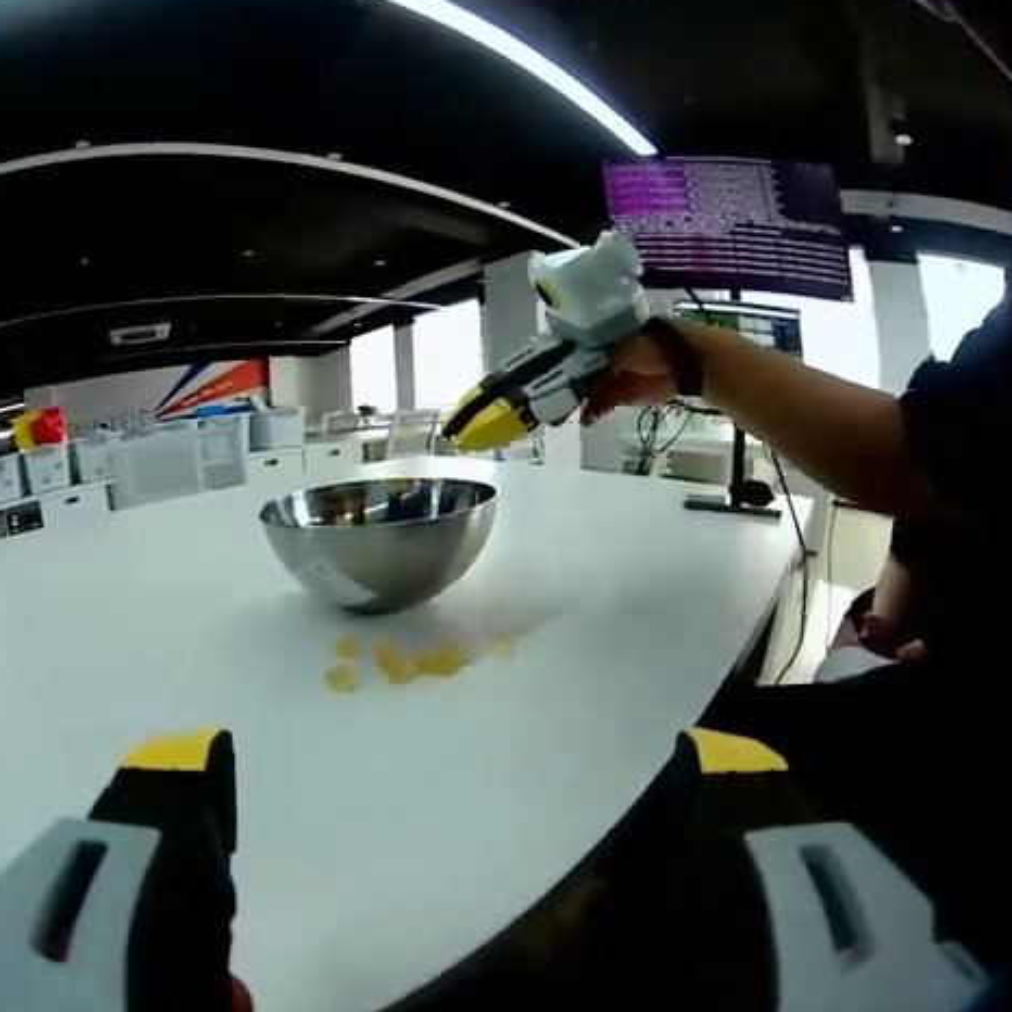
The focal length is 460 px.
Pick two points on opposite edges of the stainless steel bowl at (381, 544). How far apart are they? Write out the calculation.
Real span ≈ 15.7 cm
Edge pixels: (272, 545), (483, 545)
Apparent span = 483 − 272 = 211 px
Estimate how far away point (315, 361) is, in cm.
612.0
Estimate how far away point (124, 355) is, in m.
5.284
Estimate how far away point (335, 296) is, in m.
5.228
